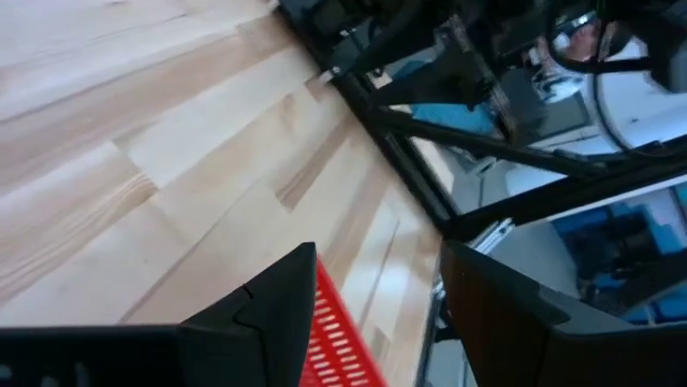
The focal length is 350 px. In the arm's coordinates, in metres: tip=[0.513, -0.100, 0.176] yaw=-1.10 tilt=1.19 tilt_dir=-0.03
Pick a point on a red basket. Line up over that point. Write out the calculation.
Red basket: pixel (339, 366)
Where the gripper would land: (139, 339)
Error right in the picture ≈ 0.137 m
Error up in the picture ≈ -0.001 m
Picture right, in the arm's axes = (cos(yaw), sin(yaw)) = (cos(-1.10), sin(-1.10)) = (0.454, -0.891)
Picture up, in the arm's axes = (-sin(yaw), cos(yaw)) = (0.891, 0.454)
Move = error right * picture right + error up * picture up = 0.137 * (0.454, -0.891) + (-0.001) * (0.891, 0.454) = (0.061, -0.123) m
Target = tip + move = (0.513, -0.100) + (0.061, -0.123) = (0.574, -0.223) m
Distance to move = sqrt(0.061^2 + (-0.123)^2) = 0.137 m
Lined up already (within 0.02 m)? 0.137 >= 0.02, so no
